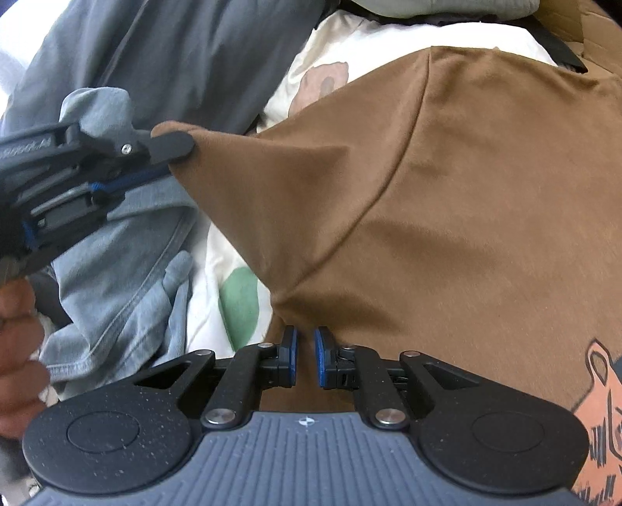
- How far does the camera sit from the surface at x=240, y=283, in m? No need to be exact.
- I'd say 0.23 meters.
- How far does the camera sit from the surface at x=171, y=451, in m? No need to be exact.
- I'd say 0.04 meters.
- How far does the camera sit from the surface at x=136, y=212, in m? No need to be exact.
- I'd say 0.23 meters.
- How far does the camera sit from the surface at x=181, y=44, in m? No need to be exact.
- I'd say 0.27 meters.
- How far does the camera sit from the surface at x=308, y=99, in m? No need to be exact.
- I'd say 0.31 meters.
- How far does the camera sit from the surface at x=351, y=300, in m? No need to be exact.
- I'd say 0.15 meters.
